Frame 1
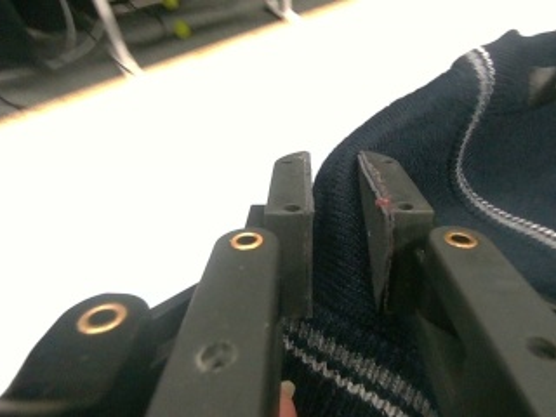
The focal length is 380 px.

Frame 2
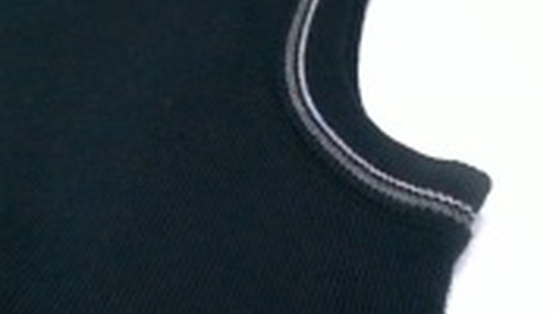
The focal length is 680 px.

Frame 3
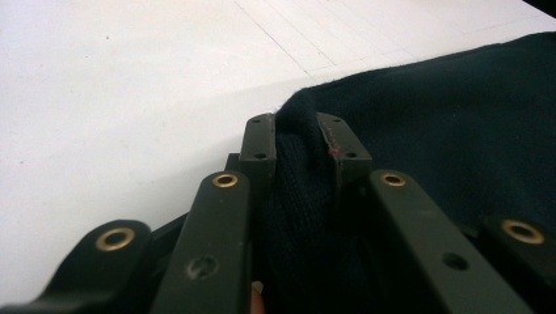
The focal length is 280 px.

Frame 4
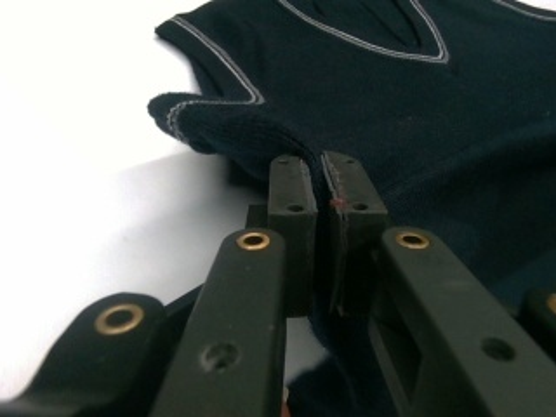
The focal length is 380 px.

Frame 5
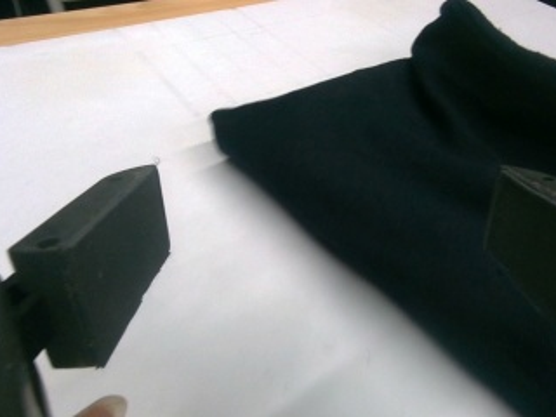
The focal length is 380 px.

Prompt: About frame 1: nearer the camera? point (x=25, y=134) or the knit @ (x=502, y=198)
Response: the knit @ (x=502, y=198)

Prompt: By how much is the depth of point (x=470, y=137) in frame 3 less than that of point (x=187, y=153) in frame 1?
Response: 11.9 centimetres

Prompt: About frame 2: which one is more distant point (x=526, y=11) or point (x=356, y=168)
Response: point (x=526, y=11)

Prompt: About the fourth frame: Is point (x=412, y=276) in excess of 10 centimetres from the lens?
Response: no

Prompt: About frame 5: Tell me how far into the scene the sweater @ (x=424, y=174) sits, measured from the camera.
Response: 21.0 centimetres

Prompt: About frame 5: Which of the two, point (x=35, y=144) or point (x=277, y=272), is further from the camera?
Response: point (x=35, y=144)

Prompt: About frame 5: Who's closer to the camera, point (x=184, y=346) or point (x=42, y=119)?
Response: point (x=184, y=346)

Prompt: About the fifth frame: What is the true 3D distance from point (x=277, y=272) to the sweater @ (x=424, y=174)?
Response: 10.2 centimetres

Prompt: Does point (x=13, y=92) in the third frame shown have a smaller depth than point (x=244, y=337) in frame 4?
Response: no

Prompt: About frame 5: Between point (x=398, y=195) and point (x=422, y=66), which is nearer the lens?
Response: point (x=398, y=195)

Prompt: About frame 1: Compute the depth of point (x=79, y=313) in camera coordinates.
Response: 6.5 centimetres

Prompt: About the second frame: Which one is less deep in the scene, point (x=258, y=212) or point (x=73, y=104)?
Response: point (x=258, y=212)

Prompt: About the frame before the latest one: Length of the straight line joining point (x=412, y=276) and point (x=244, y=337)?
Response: 3.2 centimetres

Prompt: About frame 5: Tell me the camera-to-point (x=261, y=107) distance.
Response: 22.6 centimetres

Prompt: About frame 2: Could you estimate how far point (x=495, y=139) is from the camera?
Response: 24.4 centimetres

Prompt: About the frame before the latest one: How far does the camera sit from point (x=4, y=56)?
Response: 25.6 centimetres

